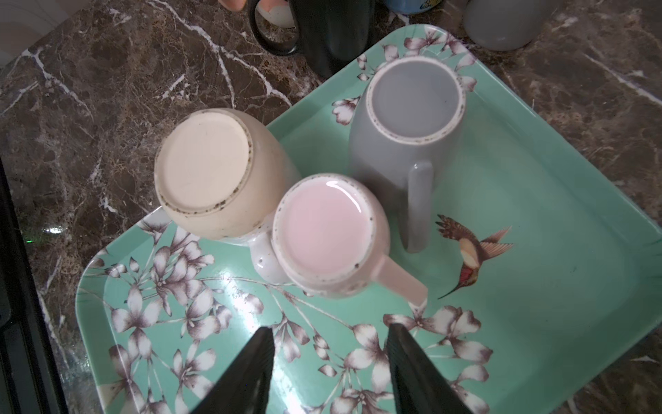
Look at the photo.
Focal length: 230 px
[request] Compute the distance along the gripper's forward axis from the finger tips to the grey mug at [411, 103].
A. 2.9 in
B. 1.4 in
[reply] A
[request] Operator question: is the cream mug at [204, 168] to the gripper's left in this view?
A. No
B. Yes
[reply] B
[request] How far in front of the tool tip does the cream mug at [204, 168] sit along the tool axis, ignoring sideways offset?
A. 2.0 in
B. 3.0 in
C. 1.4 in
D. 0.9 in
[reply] B
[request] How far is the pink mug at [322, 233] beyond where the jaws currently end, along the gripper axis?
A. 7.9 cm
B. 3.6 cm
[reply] B
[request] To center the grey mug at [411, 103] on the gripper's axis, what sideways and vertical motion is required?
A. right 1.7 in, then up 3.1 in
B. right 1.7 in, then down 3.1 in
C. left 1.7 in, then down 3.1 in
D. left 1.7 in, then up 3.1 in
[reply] A
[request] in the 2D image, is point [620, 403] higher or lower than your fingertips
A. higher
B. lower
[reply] B
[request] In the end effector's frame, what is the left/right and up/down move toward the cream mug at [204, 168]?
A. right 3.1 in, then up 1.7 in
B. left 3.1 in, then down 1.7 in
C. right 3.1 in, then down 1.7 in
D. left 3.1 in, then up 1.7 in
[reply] D
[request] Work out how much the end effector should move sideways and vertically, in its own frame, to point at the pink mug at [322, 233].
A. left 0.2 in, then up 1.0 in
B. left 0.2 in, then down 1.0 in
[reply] A
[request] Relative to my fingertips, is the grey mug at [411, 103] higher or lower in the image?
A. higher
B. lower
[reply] A
